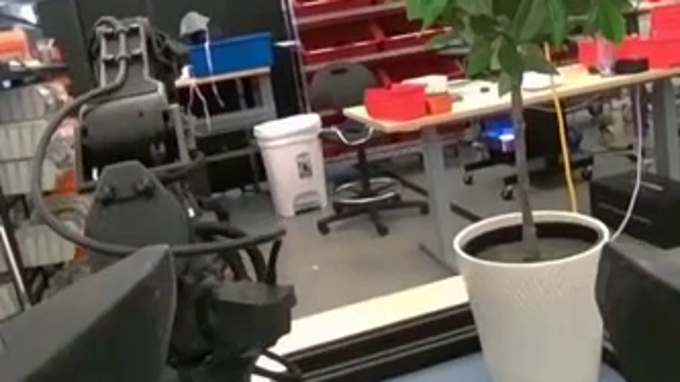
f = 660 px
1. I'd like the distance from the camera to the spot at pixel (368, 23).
3.72 metres.
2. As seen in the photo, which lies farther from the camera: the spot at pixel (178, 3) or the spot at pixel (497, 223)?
The spot at pixel (178, 3).
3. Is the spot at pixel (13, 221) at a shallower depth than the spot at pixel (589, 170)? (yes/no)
Yes.
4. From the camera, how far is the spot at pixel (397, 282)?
2.79 metres.
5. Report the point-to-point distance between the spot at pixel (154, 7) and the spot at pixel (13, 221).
2.19 metres.
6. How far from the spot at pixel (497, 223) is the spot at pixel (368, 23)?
3.26 metres.
